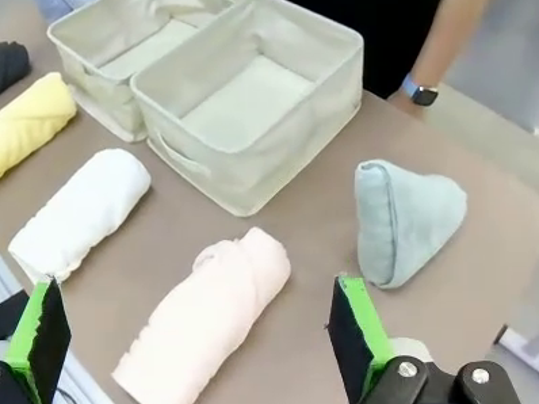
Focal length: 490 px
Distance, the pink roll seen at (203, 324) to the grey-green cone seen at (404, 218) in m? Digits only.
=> 0.237
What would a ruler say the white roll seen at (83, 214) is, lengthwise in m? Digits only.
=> 0.214
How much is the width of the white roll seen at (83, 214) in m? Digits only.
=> 0.089
